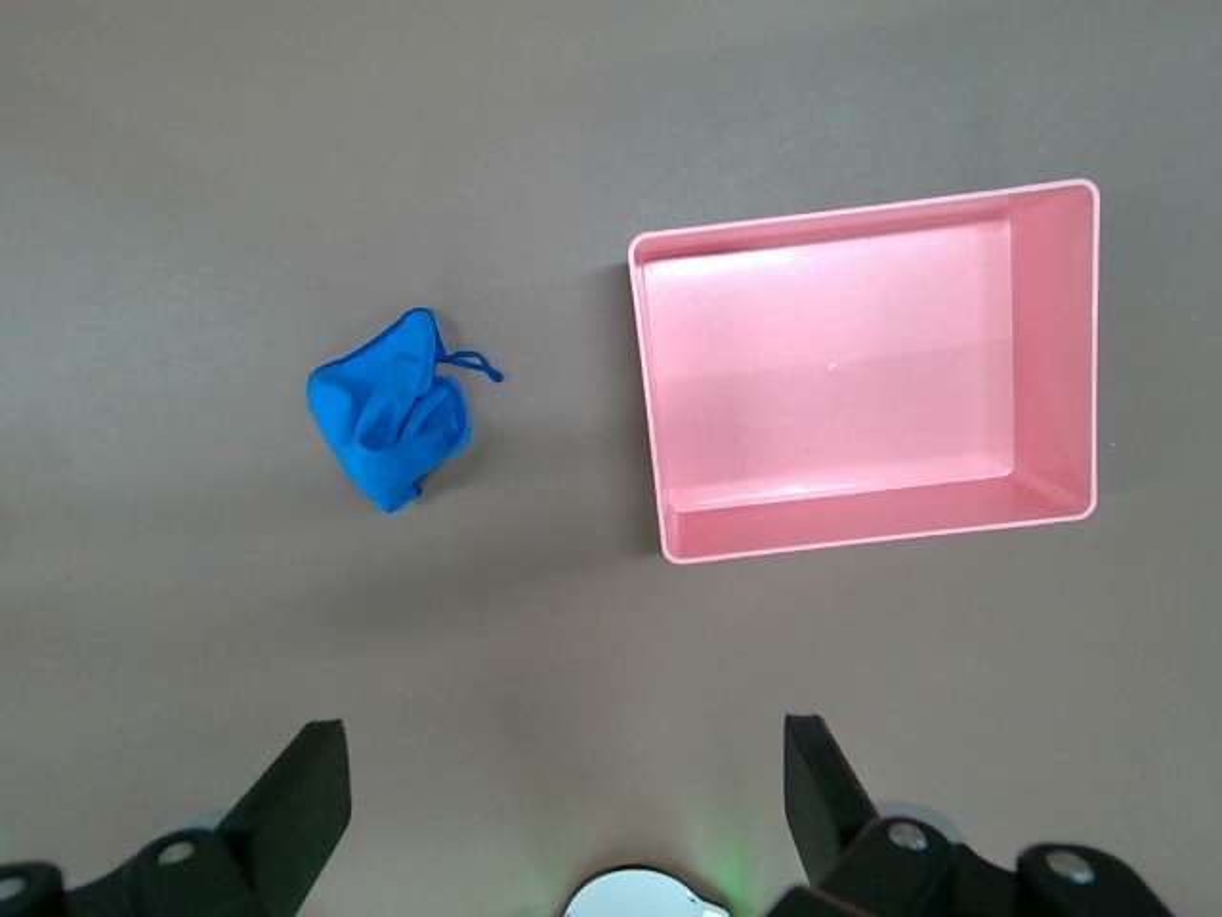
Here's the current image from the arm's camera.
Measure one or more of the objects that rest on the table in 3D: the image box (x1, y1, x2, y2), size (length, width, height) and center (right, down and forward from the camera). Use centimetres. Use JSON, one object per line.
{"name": "blue drawstring pouch", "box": [307, 308, 504, 512], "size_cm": [13.4, 12.6, 7.0], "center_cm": [-16.4, -4.5, 60.2]}
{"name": "pink plastic bin", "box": [628, 180, 1098, 564], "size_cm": [32.1, 25.1, 9.2], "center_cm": [18.9, -6.4, 57.5]}

